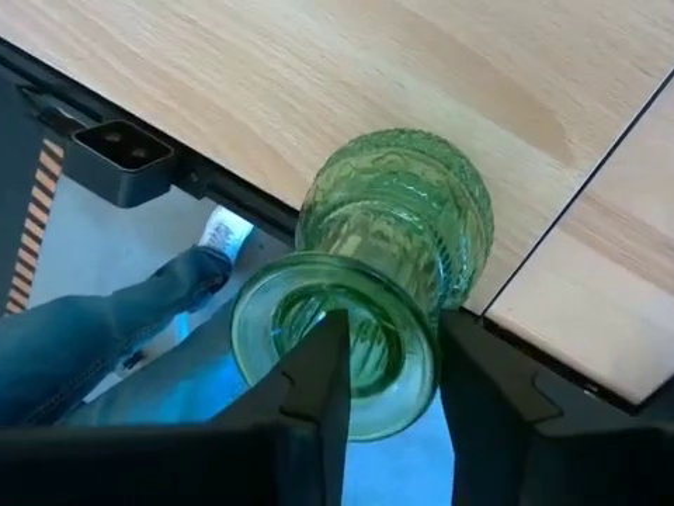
[request] Along the gripper's pointing direction, how far is the fingertip plane from the green vase at [395, 226]? Measure in centimeters.
[reply] Projected onto the approach axis, the distance from the fingertips to the green vase at [395, 226] comes to 3cm.
[request] How should the TCP move vertically in its camera image, up or down, to point straight at the green vase at [395, 226]?
[reply] To line up on the green vase at [395, 226], the camera view shows the gripper should go up.
